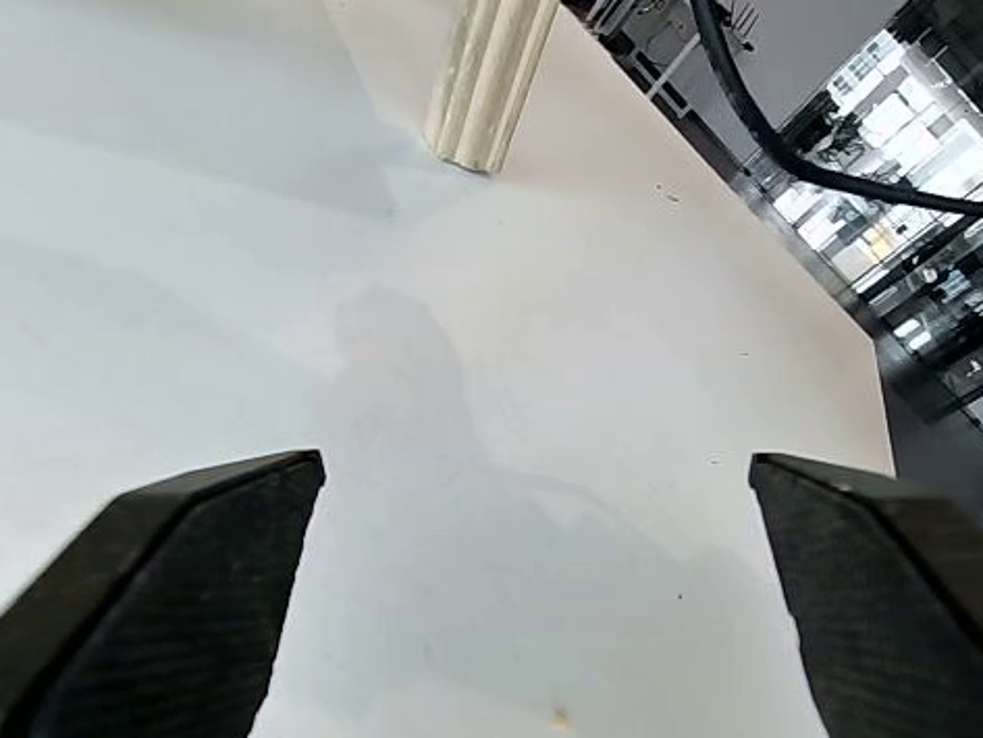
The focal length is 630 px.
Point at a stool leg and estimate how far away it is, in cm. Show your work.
Position in the image: (506, 9)
Endpoints: (461, 2), (549, 33)
Apparent size = √((549 - 461)² + (33 - 2)²) = 93 px
Actual size ≈ 3.7 cm
Depth = focal length × actual size / apparent size = 630 × 3.7 / 93 = 25.1 cm
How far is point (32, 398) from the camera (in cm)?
11.6
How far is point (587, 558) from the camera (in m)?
0.187
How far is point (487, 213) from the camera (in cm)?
28.1
